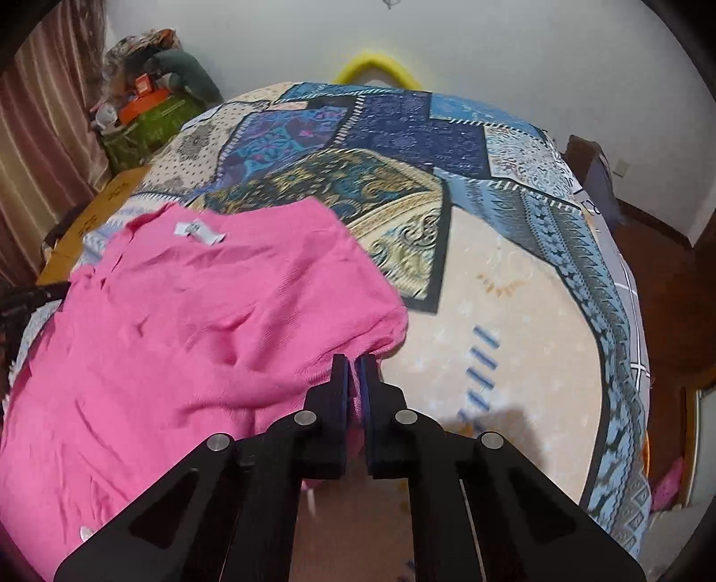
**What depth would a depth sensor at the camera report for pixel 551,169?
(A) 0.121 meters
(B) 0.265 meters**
B

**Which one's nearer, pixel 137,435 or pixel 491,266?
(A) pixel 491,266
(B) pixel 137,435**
B

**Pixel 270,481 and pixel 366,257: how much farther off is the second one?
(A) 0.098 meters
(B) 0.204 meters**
A

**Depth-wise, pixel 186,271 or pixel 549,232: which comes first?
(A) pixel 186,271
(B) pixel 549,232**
A

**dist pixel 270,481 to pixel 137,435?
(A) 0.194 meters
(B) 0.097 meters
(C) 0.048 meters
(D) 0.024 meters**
B

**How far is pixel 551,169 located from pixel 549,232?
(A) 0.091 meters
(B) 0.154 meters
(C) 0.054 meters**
B

